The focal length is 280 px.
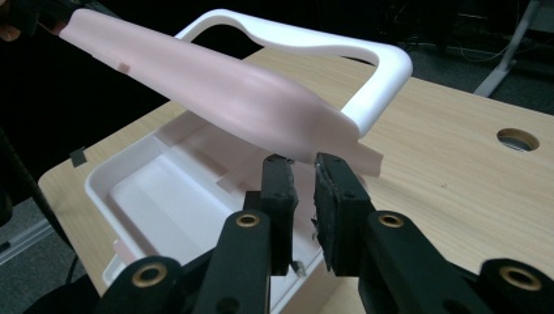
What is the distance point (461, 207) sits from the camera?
0.341 m

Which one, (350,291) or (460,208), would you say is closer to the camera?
(350,291)

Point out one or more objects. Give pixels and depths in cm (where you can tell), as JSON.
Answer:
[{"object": "lid", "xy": [216, 92]}, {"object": "box", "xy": [163, 190], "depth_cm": 27.4}]

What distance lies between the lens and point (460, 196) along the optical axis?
351 millimetres

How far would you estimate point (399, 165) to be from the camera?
1.295 feet

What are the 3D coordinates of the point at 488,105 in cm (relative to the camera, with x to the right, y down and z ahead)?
(34.7, -8.6, 46.0)

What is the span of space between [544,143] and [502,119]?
6.1 centimetres

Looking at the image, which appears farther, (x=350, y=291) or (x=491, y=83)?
(x=491, y=83)

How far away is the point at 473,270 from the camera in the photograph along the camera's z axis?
0.291 m

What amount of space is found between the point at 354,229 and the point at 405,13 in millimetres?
2077

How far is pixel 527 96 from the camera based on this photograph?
4.448 feet

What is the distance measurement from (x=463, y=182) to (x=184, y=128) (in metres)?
0.353

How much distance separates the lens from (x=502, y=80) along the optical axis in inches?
57.13

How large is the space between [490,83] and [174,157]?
1652mm

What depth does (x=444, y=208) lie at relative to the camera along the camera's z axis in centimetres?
34.3

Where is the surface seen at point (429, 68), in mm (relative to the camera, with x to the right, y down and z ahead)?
(876, -508, 1609)

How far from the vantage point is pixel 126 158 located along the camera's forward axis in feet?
0.919

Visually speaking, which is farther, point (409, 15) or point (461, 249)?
point (409, 15)
